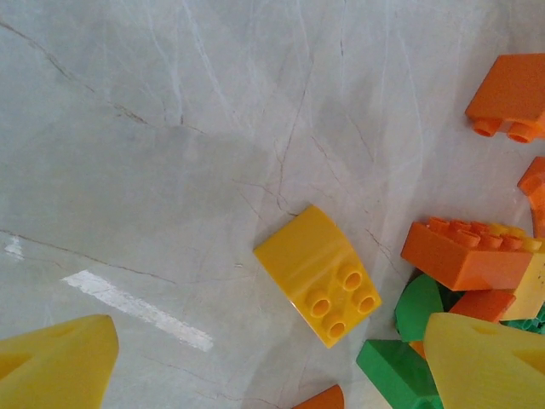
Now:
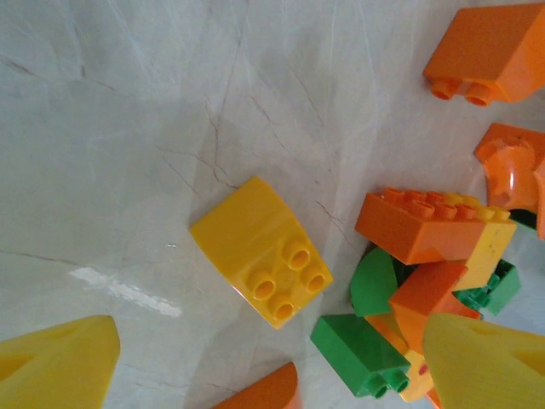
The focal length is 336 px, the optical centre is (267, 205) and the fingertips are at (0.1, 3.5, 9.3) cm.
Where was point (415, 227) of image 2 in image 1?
[460, 255]
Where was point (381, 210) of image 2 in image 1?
[427, 239]
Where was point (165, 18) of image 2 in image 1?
[247, 76]
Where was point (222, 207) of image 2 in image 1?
[283, 232]
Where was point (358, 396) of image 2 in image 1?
out of view
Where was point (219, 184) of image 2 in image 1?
[281, 212]
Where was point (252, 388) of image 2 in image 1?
[299, 407]
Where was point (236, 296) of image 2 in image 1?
[291, 314]
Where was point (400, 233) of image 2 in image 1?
[446, 260]
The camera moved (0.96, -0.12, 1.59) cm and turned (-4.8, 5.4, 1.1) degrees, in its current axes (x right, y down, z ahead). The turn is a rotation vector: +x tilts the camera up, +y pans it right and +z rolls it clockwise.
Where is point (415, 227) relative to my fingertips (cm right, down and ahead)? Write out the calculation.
Same point in image 1: (460, 255)
Lens distortion: small
Without the rotation = (460, 255) rotated by (4.8, -5.4, -1.1) degrees = (419, 222)
Parallax in y = 222 − 227 = -5 px, too small to triangulate
Depth ≈ 13.1 cm
Right of the camera = (x − centre x) × depth / focal length = (415 − 267) × 13.1 / 336 = 5.8 cm
Down from the camera = (y − centre y) × depth / focal length = (227 − 205) × 13.1 / 336 = 0.9 cm
Offset = (right, down, depth) − fingertips = (5.8, 0.9, 13.1) − (0.1, 3.5, 9.3) = (5.7, -2.6, 3.8) cm
Between the fingers? no
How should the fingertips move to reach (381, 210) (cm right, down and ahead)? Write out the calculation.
Same point in image 1: (427, 239)
Lens distortion: small
Without the rotation = (427, 239) rotated by (4.8, -5.4, -1.1) degrees = (389, 207)
Parallax in x = 389 − 381 = 8 px, too small to triangulate
Depth ≈ 14.6 cm
Right of the camera = (x − centre x) × depth / focal length = (381 − 267) × 14.6 / 336 = 5.0 cm
Down from the camera = (y − centre y) × depth / focal length = (210 − 205) × 14.6 / 336 = 0.2 cm
Offset = (right, down, depth) − fingertips = (5.0, 0.2, 14.6) − (0.1, 3.5, 9.3) = (4.9, -3.3, 5.3) cm
Between the fingers? no
